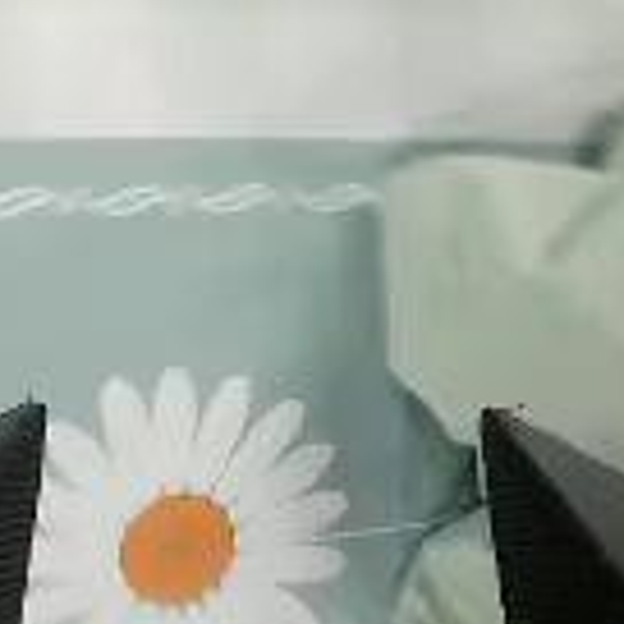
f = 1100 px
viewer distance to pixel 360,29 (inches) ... 13.8
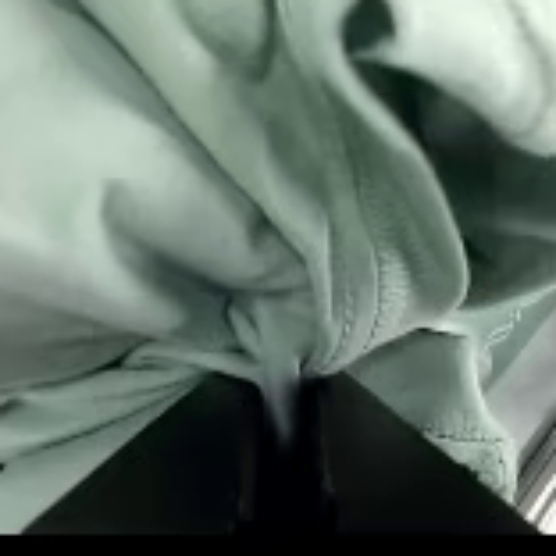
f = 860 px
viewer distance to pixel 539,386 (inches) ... 17.1
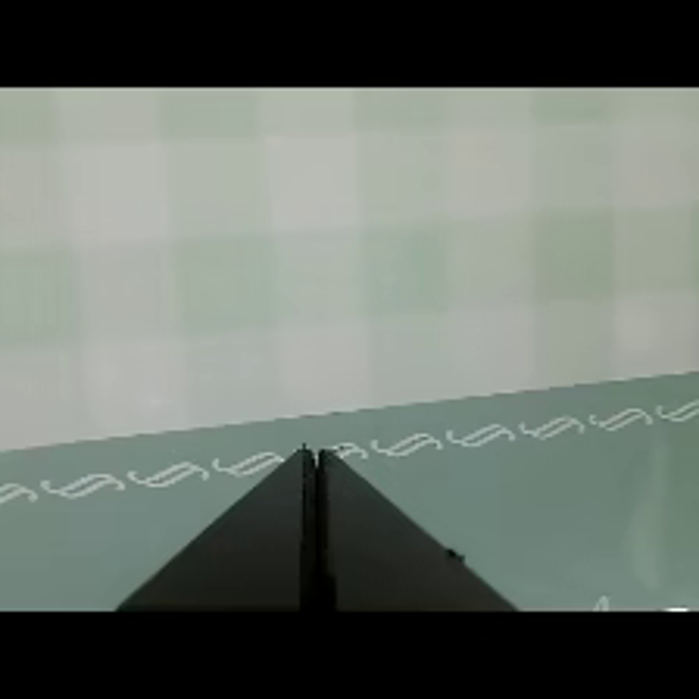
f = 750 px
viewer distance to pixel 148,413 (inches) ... 12.1
